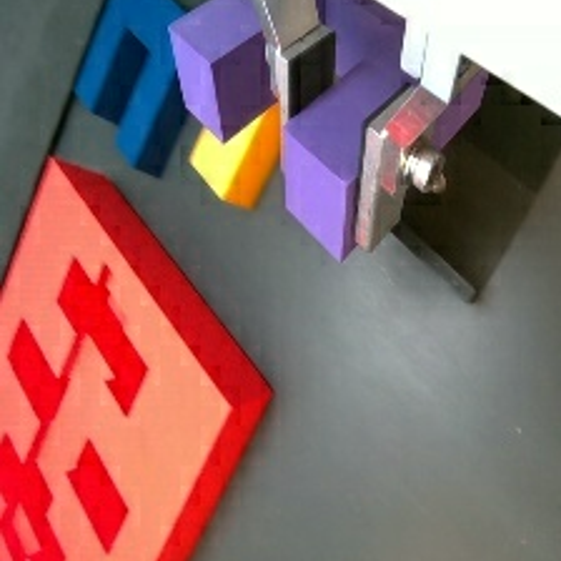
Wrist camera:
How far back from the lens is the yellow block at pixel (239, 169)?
10.5 inches.
